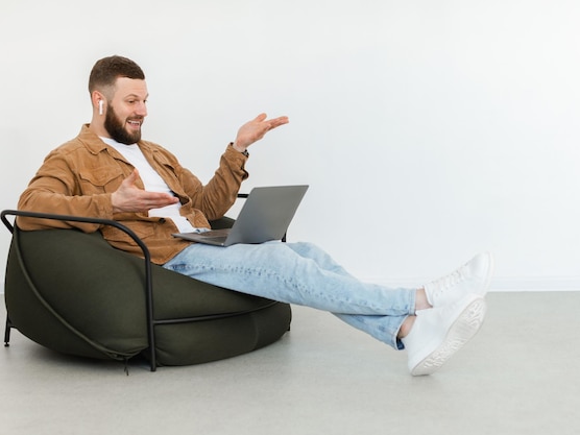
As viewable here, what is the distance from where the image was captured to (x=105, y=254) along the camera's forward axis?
3117mm

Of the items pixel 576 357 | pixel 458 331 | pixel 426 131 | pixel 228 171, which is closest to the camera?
pixel 458 331

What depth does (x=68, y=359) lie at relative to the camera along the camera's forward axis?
3.35 meters

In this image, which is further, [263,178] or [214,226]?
[263,178]

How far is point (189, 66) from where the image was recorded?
16.8 ft

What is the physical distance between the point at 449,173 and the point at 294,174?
3.16ft

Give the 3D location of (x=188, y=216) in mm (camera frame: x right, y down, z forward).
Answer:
(-458, -5, 3680)

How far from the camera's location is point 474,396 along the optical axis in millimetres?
2690

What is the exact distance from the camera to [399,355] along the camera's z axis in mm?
3297

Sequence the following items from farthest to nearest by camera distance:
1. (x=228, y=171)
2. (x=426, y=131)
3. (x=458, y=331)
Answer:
(x=426, y=131)
(x=228, y=171)
(x=458, y=331)

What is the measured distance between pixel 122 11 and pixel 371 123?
1707 mm

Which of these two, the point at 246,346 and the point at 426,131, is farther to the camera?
the point at 426,131

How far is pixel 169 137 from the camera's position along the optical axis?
5.14 metres

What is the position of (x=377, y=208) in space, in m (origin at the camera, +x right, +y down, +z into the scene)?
(0.55, -0.06, 5.14)

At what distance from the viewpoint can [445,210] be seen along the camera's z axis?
5.11m

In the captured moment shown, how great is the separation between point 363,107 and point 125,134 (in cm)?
193

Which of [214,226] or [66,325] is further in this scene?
[214,226]

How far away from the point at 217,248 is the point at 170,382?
597 mm

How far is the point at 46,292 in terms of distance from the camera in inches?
123

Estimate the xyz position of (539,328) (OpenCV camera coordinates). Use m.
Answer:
(1.18, 0.52, 3.84)

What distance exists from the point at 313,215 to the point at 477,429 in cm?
289

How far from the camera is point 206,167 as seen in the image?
16.9 feet

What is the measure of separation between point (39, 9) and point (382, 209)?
250 centimetres
